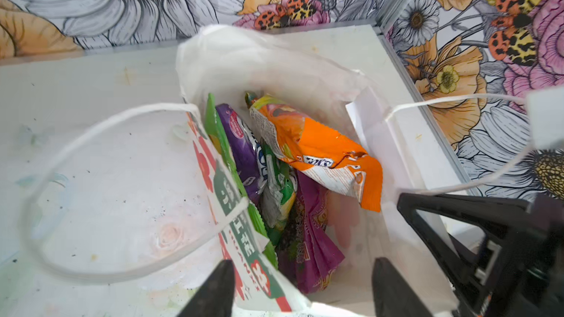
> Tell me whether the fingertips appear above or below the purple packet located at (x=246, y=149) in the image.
Below
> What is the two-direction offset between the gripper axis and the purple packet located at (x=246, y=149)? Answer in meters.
Left by 0.059 m and down by 0.043 m
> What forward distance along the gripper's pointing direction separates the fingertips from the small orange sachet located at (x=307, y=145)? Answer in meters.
0.116 m
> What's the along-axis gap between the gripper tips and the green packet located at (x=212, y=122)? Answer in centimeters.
13.8 cm
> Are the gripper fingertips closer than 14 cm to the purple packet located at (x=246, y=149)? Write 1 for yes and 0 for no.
0
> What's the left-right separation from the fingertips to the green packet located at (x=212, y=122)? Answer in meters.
Left by 0.079 m
